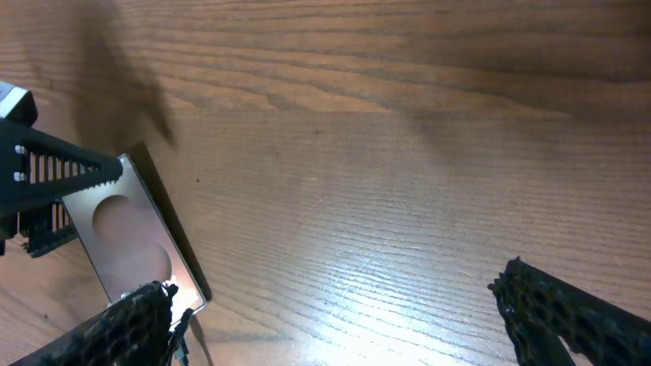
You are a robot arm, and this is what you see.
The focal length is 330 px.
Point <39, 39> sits 40.2 cm from the camera.
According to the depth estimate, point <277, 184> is 26.7 cm from the camera.
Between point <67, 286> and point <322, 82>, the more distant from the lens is point <67, 286>.
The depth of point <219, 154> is 29.1 cm.
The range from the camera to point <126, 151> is 33.7 cm.
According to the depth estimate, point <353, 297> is 24.1 cm from the camera.
